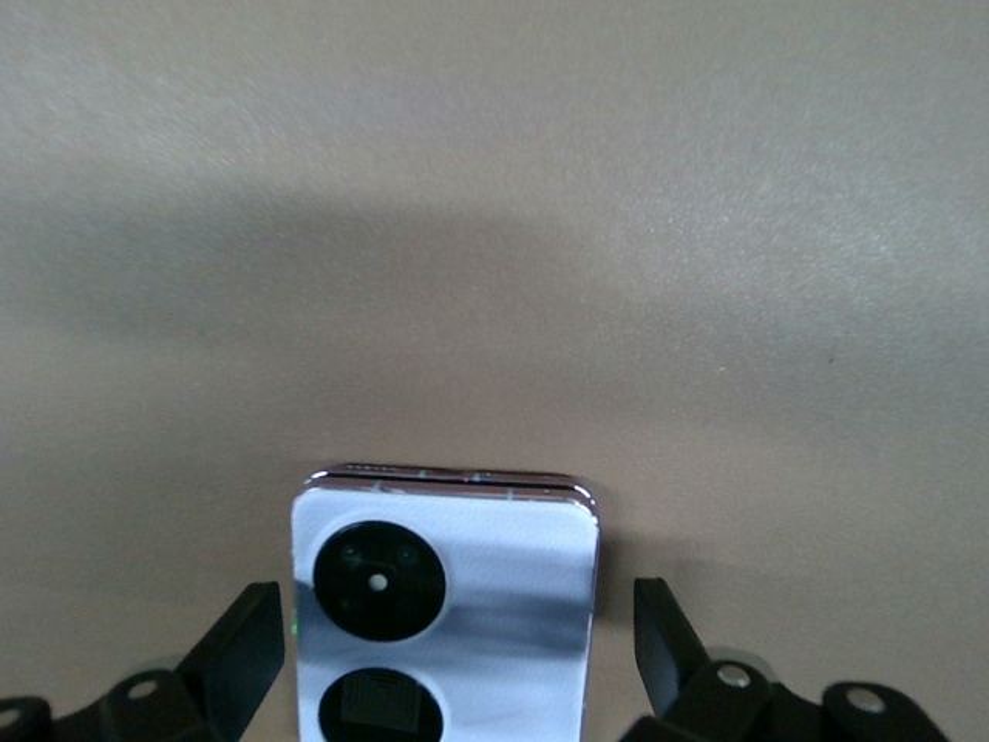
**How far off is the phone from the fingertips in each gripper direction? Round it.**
0 centimetres to the left, 1 centimetre up and 2 centimetres back.

